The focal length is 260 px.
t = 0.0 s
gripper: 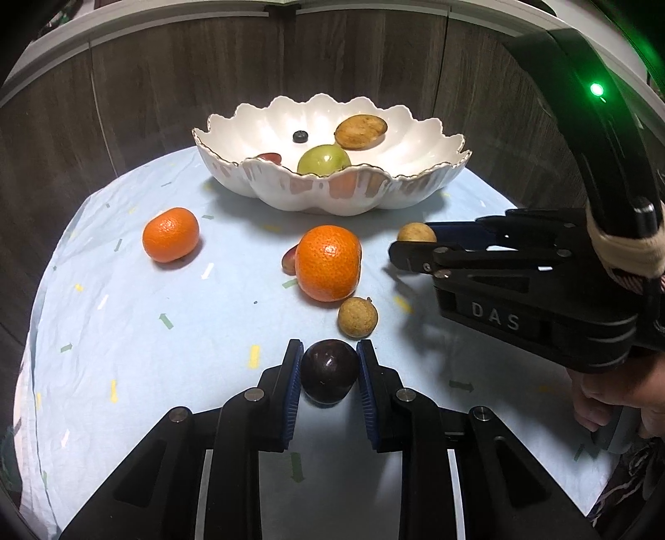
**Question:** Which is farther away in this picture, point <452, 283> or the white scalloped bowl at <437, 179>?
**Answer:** The white scalloped bowl at <437, 179>

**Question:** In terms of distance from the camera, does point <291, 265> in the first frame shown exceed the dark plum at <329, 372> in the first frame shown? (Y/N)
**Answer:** Y

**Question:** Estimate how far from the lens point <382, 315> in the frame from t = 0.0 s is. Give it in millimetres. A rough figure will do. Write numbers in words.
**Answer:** One hundred fifty-three millimetres

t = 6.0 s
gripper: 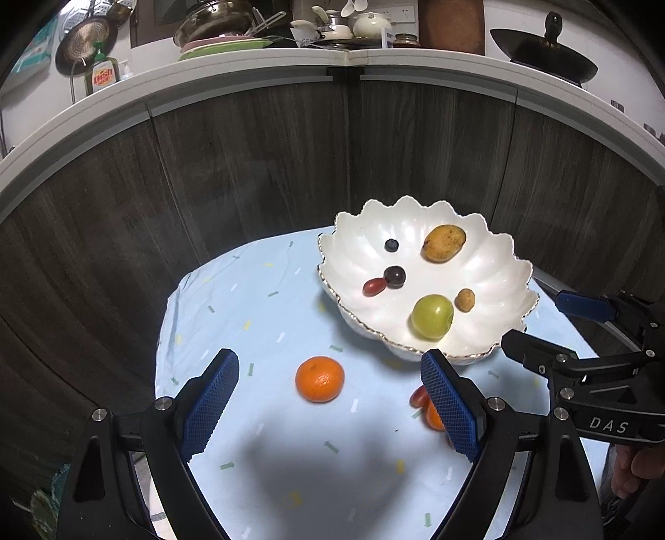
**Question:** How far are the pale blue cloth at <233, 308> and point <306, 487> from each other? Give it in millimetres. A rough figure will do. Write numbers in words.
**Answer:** Two hundred thirty-nine millimetres

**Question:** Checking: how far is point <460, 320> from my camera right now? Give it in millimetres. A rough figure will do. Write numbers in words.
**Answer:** Two hundred eighty-seven millimetres

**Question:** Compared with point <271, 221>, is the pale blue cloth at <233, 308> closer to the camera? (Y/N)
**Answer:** Y

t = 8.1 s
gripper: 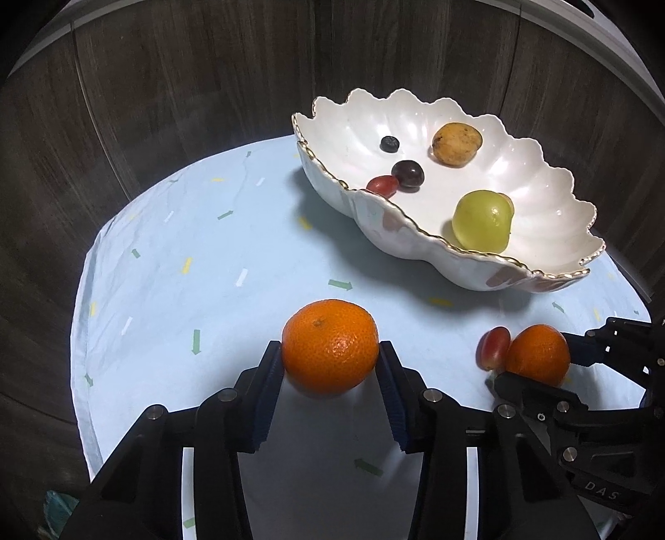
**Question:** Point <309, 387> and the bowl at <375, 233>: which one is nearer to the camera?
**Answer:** Point <309, 387>

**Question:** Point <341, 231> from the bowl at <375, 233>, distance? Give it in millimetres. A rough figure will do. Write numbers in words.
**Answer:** Sixty-nine millimetres

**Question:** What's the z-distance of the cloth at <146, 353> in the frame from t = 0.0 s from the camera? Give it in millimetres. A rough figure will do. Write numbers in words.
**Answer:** One hundred twenty-three millimetres

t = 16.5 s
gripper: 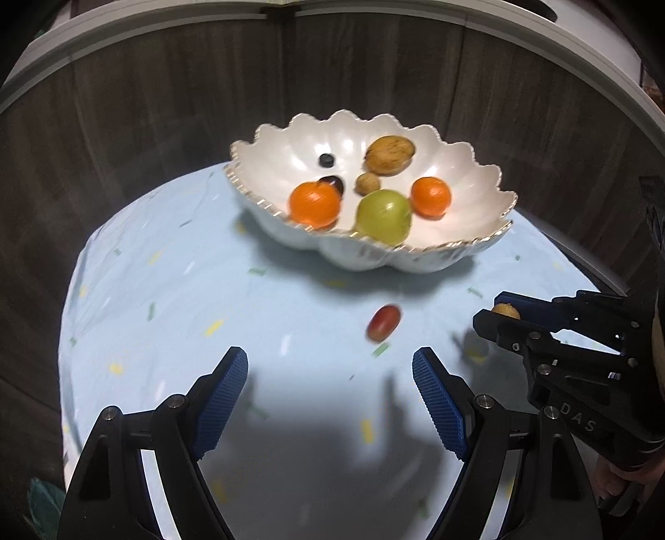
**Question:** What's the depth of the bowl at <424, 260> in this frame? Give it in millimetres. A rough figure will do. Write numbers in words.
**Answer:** One hundred fifty-one millimetres

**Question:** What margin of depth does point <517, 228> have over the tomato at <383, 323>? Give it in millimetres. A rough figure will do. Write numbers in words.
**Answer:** Ninety millimetres

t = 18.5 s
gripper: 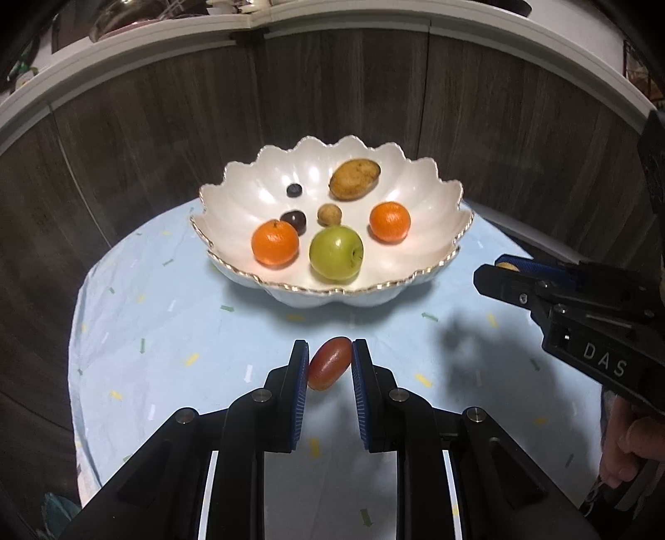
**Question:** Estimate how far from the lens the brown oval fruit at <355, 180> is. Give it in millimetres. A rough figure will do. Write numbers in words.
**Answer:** Three hundred four millimetres

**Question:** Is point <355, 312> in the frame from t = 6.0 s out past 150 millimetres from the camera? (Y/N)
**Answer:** Y

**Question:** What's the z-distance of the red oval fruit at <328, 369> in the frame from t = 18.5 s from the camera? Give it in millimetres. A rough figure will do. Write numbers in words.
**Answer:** One hundred sixteen millimetres

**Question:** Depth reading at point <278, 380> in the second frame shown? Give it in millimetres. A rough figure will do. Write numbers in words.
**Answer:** Two hundred fifty-two millimetres

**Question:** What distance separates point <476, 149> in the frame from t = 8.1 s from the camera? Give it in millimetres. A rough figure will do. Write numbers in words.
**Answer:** Two hundred thirty-two millimetres

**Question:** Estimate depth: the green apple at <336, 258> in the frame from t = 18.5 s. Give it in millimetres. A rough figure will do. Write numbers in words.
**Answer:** Two hundred nine millimetres

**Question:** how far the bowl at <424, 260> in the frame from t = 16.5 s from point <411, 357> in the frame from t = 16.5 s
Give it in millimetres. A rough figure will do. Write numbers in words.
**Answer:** Sixty-six millimetres

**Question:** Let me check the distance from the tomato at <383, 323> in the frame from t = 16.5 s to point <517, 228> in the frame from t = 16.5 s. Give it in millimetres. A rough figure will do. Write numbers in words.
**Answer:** Two hundred forty-two millimetres

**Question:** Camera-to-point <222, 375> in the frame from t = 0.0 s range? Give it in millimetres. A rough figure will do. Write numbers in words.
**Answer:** One hundred twenty-three millimetres

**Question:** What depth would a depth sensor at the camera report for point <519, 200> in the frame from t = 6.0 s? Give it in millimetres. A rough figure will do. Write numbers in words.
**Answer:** Three hundred seventy-five millimetres

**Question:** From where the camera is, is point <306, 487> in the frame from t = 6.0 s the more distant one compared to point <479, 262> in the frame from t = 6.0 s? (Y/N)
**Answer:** N

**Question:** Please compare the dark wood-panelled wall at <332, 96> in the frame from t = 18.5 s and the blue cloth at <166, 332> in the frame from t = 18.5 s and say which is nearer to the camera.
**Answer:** The blue cloth

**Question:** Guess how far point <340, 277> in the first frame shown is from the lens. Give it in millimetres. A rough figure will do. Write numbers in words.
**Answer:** One hundred thirty-six millimetres

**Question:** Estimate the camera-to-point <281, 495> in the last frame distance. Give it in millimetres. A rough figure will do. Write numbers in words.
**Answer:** One hundred twenty-five millimetres

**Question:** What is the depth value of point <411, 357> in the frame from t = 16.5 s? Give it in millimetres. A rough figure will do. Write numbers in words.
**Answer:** One hundred sixty-two millimetres

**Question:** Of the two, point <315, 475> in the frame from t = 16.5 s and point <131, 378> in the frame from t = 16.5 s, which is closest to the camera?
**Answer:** Point <315, 475> in the frame from t = 16.5 s

